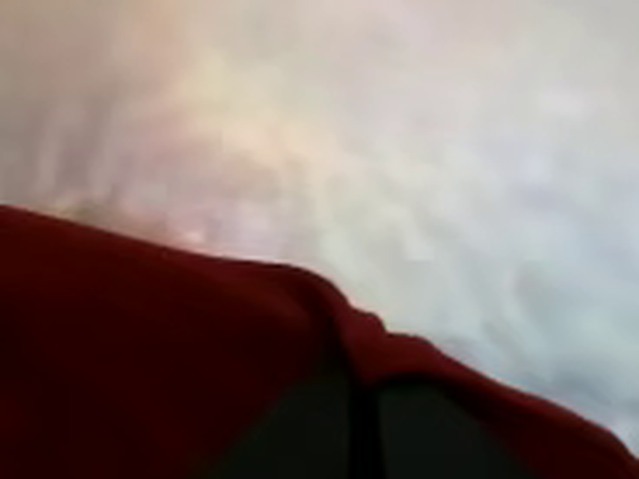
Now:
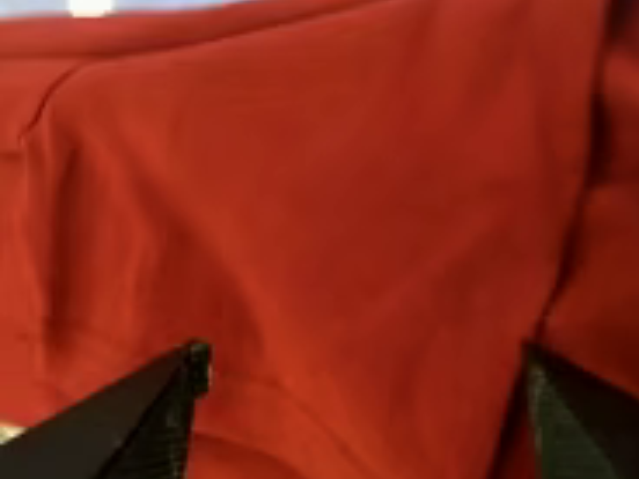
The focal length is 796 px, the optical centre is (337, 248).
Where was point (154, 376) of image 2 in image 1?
on the gripper
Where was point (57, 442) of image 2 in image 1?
on the gripper
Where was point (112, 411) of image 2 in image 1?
on the gripper
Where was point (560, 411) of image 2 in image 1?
on the gripper
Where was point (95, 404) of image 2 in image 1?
on the gripper
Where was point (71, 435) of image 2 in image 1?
on the gripper
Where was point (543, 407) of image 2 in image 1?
on the gripper
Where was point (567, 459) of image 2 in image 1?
on the gripper
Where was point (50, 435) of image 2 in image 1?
on the gripper
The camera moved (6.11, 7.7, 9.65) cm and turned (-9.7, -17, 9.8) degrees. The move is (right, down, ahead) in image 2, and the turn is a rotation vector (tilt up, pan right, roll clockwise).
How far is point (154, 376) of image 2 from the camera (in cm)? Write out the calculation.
Same point in image 1: it moves with the camera, so can't triangulate
Depth by eye: about 14.2 cm
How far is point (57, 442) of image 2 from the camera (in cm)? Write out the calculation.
Same point in image 1: it moves with the camera, so can't triangulate
Depth by eye: about 11.5 cm
